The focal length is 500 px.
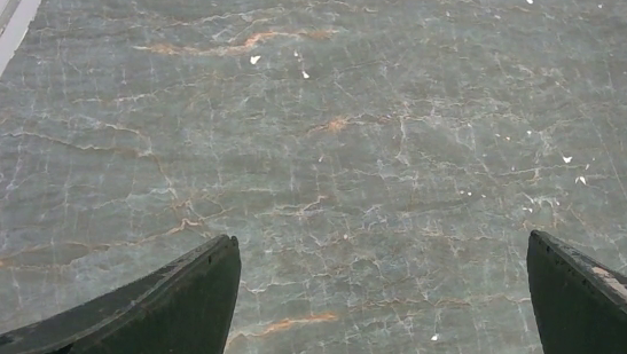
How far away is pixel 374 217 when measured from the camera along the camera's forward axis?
41.4cm

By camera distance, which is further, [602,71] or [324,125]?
[602,71]

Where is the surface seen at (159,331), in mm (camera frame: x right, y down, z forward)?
(-29, 30, 101)

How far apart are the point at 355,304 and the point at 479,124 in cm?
21.3

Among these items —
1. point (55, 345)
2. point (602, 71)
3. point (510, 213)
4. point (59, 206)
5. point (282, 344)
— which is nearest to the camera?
point (55, 345)

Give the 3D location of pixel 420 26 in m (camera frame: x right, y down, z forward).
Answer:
(0.111, -0.156, 0.504)

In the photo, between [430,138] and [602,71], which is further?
[602,71]

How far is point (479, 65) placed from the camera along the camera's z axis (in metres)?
0.49

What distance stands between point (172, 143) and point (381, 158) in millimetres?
173

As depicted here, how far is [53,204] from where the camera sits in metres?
0.39

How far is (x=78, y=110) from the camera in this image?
42.5cm

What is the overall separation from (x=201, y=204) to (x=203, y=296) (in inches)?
11.30

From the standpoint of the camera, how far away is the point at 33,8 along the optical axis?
0.46 m

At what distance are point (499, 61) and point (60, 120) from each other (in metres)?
0.41

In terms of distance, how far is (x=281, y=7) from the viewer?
1.615ft

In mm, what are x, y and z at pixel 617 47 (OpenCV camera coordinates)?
(353, -152, 531)

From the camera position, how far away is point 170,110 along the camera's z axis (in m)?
0.43

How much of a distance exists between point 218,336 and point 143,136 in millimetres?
317

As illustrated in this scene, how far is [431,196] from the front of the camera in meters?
0.43

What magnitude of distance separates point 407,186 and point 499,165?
0.315ft

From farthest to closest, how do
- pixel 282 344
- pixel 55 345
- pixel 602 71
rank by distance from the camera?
pixel 602 71 → pixel 282 344 → pixel 55 345

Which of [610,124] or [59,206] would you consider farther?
[610,124]

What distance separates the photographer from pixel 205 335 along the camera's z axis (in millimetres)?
124
